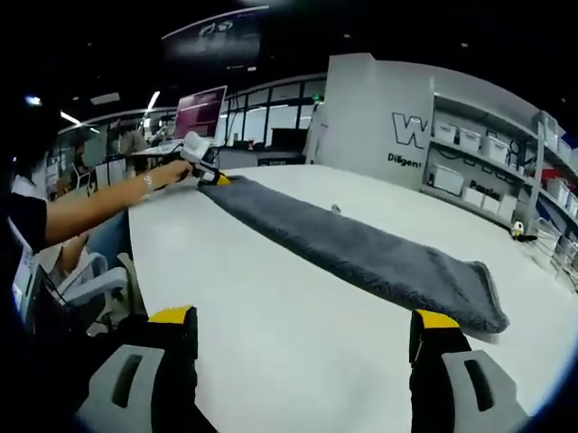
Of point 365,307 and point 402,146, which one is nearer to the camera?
point 365,307

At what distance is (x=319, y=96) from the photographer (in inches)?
129.96

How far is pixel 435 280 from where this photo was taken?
20.7cm

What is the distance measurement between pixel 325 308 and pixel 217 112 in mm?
761

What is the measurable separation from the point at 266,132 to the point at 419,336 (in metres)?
5.054

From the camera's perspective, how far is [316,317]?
6.65 inches

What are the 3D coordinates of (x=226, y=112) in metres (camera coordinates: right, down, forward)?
(-2.408, -3.718, 5.173)

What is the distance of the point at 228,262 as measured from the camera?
23.1 centimetres

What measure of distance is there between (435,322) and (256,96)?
5.653 meters

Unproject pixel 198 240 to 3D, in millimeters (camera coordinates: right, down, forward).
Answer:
(-156, 24, 265)

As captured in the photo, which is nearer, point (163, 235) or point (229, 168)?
point (163, 235)

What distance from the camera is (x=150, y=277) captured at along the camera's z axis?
0.566ft

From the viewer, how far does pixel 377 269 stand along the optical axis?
229 mm

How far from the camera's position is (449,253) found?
1.008 feet

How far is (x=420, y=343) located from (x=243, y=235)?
27.9cm

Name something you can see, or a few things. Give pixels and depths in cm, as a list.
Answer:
- desk (272,298): 18.6 cm
- white table (272,352): 12.8 cm
- grey towel (361,252): 26.7 cm

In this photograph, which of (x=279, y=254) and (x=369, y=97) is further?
(x=369, y=97)

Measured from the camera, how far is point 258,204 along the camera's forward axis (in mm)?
404
